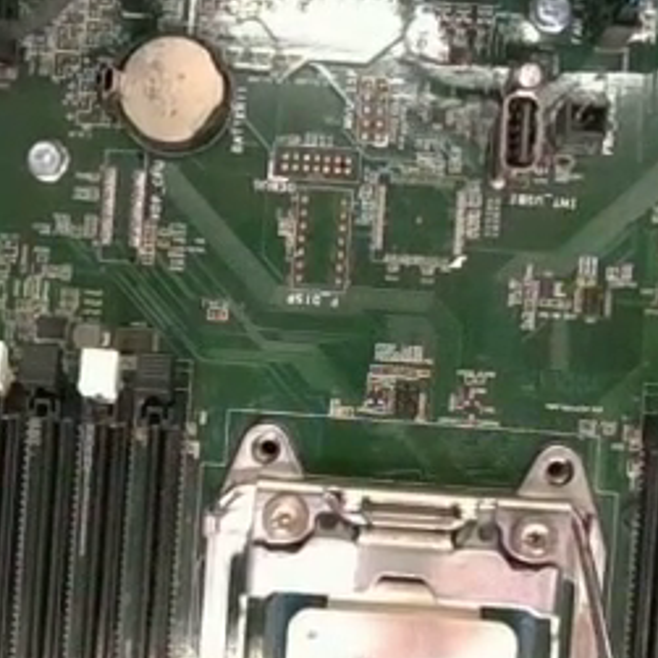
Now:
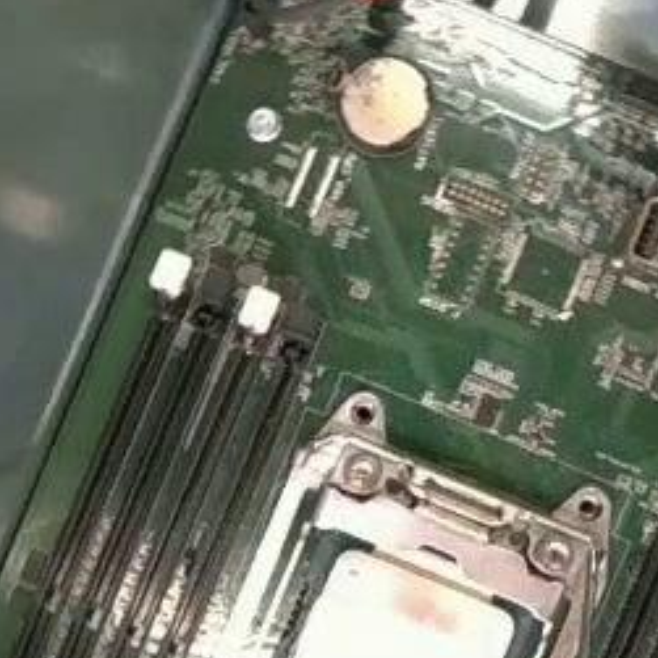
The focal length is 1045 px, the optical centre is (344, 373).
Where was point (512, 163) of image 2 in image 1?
[342, 111]
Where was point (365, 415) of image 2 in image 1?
[270, 450]
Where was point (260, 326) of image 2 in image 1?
[108, 392]
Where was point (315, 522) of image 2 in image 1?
[252, 592]
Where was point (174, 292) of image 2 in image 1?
out of view
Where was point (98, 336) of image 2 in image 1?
out of view
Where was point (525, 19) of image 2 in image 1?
out of view
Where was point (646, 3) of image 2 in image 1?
out of view
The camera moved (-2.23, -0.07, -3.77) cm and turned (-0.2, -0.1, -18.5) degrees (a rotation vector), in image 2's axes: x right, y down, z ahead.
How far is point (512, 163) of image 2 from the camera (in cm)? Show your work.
In image 1: (342, 111)
Lens distortion: small
Corrected for the turn = (342, 111) rotated by (0.2, 0.1, 18.5) degrees = (428, 120)
Disparity in x = 428 - 512 = -84 px
Pixels from centre = 428 - 344 = 84 px
Depth = (focal length * move right - pixels from centre * move ahead) / disparity = (1045 * (-2.23) - 84 * (-3.77)) / (-84) = (-2330.35 - (-316.68)) / (-84) = -2013.67 / (-84) = 24.0 cm
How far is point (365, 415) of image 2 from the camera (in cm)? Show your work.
In image 1: (270, 450)
Lens distortion: small
Corrected for the turn = (270, 450) rotated by (0.2, 0.1, 18.5) degrees = (252, 419)
Disparity in x = 252 - 365 = -113 px
Pixels from centre = 252 - 344 = -92 px
Depth = (focal length * move right - pixels from centre * move ahead) / disparity = (1045 * (-2.23) - (-92) * (-3.77)) / (-113) = (-2330.35 - 346.84) / (-113) = -2677.19 / (-113) = 23.7 cm
